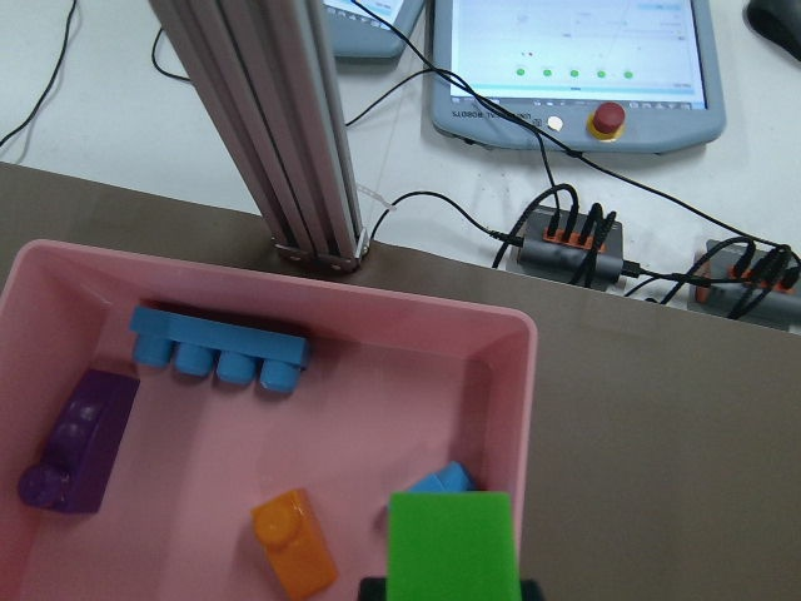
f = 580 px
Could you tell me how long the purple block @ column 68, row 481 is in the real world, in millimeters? I make the purple block @ column 68, row 481 about 94mm.
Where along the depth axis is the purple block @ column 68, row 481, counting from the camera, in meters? I'd estimate 0.375m.
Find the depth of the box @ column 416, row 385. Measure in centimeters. 43.3cm from the camera.
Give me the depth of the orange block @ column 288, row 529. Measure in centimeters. Roughly 37.6cm.
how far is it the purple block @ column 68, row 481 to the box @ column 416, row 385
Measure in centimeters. Estimated: 24.1cm.
